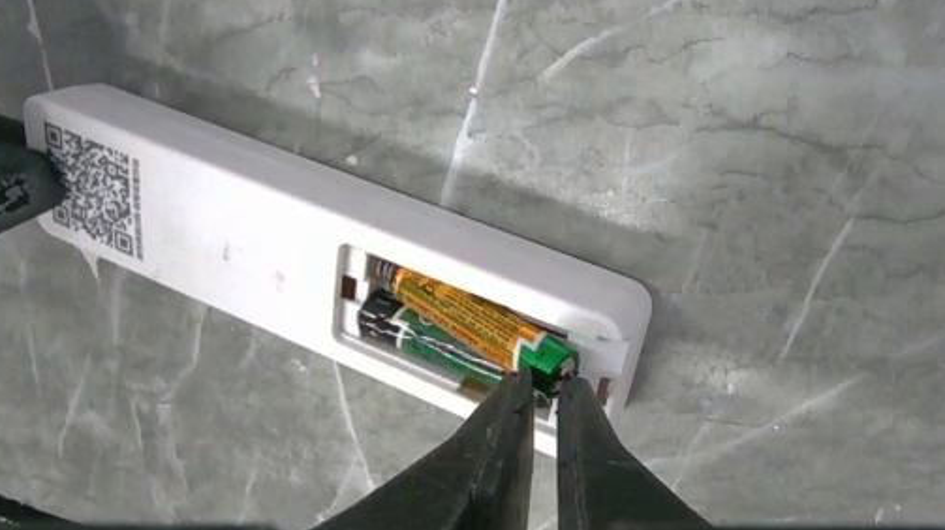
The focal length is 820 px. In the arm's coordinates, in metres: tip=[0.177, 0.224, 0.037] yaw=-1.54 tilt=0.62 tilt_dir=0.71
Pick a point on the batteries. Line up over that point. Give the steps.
Batteries: at (453, 327)
Spot straight below the gripper: (603, 329)
Gap right in the picture: about -0.024 m
Gap up in the picture: about 0.006 m
Picture right, in the arm's axes = (cos(yaw), sin(yaw)) = (cos(-1.54), sin(-1.54)) = (0.031, -1.000)
Picture up, in the arm's axes = (-sin(yaw), cos(yaw)) = (1.000, 0.031)
Move = gap right * picture right + gap up * picture up = -0.024 * (0.031, -1.000) + 0.006 * (1.000, 0.031) = (0.005, 0.024) m
New position = tip + move = (0.177, 0.224) + (0.005, 0.024) = (0.182, 0.248) m
Length of the move = sqrt(0.005^2 + 0.024^2) = 0.025 m
Lined up to begin with (within 0.02 m)? 0.025 >= 0.02, so no
